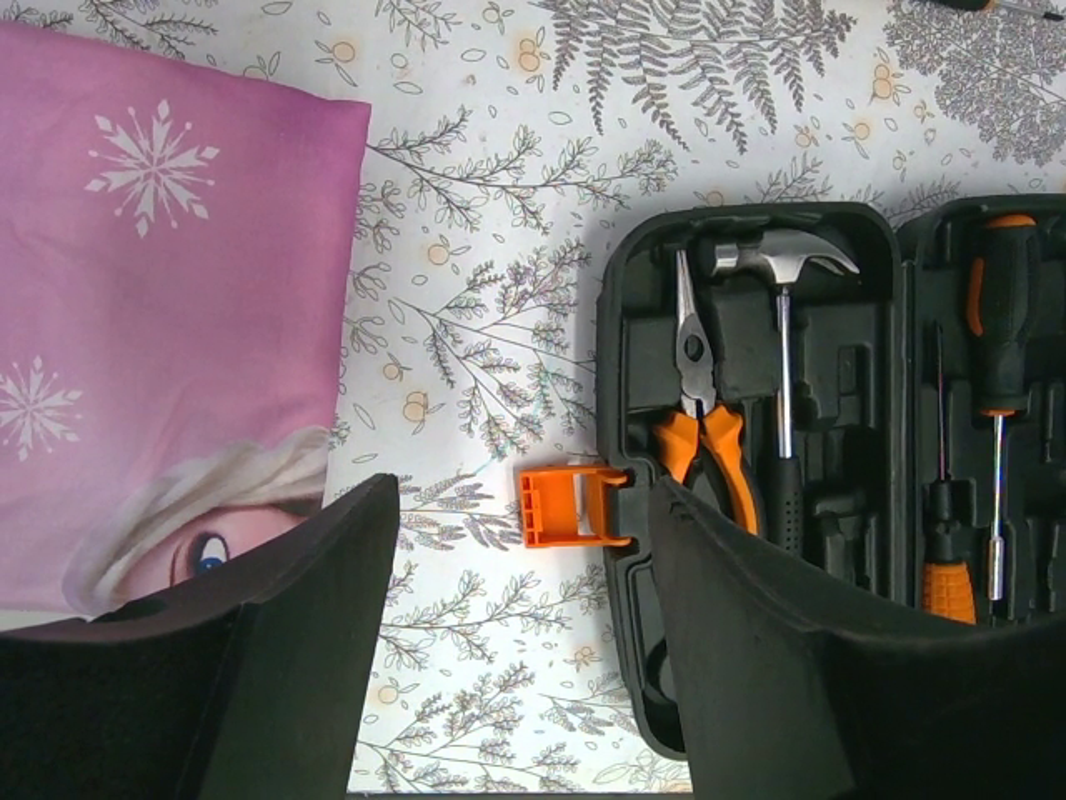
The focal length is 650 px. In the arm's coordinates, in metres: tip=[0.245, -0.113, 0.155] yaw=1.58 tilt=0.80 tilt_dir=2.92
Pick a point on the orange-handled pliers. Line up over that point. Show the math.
Orange-handled pliers: at (705, 424)
Going straight down, the gripper lands at: (451, 418)
Offset right in the picture ≈ 0.112 m
Offset up in the picture ≈ -0.003 m
Picture right, in the arm's axes = (cos(yaw), sin(yaw)) = (cos(1.58), sin(1.58)) = (-0.009, 1.000)
Picture up, in the arm's axes = (-sin(yaw), cos(yaw)) = (-1.000, -0.009)
Move = offset right × picture right + offset up × picture up = 0.112 × (-0.009, 1.000) + (-0.003) × (-1.000, -0.009) = (0.002, 0.112) m
New position = tip + move = (0.245, -0.113) + (0.002, 0.112) = (0.247, -0.001) m
Length of the move = √(0.002² + 0.112²) = 0.112 m
Lined up before the move (within 0.02 m)? 0.112 ≥ 0.02, so no
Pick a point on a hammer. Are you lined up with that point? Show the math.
Hammer: at (778, 257)
Going straight down, the gripper lands at: (451, 418)
Offset right in the picture ≈ 0.146 m
Offset up in the picture ≈ 0.073 m
Picture right, in the arm's axes = (cos(yaw), sin(yaw)) = (cos(1.58), sin(1.58)) = (-0.009, 1.000)
Picture up, in the arm's axes = (-sin(yaw), cos(yaw)) = (-1.000, -0.009)
Move = offset right × picture right + offset up × picture up = 0.146 × (-0.009, 1.000) + 0.073 × (-1.000, -0.009) = (-0.074, 0.145) m
New position = tip + move = (0.245, -0.113) + (-0.074, 0.145) = (0.171, 0.032) m
Length of the move = √((-0.074)² + 0.145²) = 0.163 m
Lined up (within 0.02 m)? 0.163 ≥ 0.02, so no
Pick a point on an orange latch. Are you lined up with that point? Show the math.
Orange latch: at (550, 490)
Going straight down, the gripper lands at: (451, 418)
Offset right in the picture ≈ 0.045 m
Offset up in the picture ≈ -0.034 m
Picture right, in the arm's axes = (cos(yaw), sin(yaw)) = (cos(1.58), sin(1.58)) = (-0.009, 1.000)
Picture up, in the arm's axes = (-sin(yaw), cos(yaw)) = (-1.000, -0.009)
Move = offset right × picture right + offset up × picture up = 0.045 × (-0.009, 1.000) + (-0.034) × (-1.000, -0.009) = (0.034, 0.045) m
New position = tip + move = (0.245, -0.113) + (0.034, 0.045) = (0.279, -0.068) m
Length of the move = √(0.034² + 0.045²) = 0.056 m
Lined up (within 0.02 m)? 0.056 ≥ 0.02, so no
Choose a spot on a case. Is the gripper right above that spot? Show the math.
Case: at (863, 367)
Going straight down, the gripper lands at: (451, 418)
Offset right in the picture ≈ 0.194 m
Offset up in the picture ≈ 0.022 m
Picture right, in the arm's axes = (cos(yaw), sin(yaw)) = (cos(1.58), sin(1.58)) = (-0.009, 1.000)
Picture up, in the arm's axes = (-sin(yaw), cos(yaw)) = (-1.000, -0.009)
Move = offset right × picture right + offset up × picture up = 0.194 × (-0.009, 1.000) + 0.022 × (-1.000, -0.009) = (-0.024, 0.194) m
New position = tip + move = (0.245, -0.113) + (-0.024, 0.194) = (0.221, 0.081) m
Length of the move = √((-0.024)² + 0.194²) = 0.195 m
Lined up (within 0.02 m)? 0.195 ≥ 0.02, so no
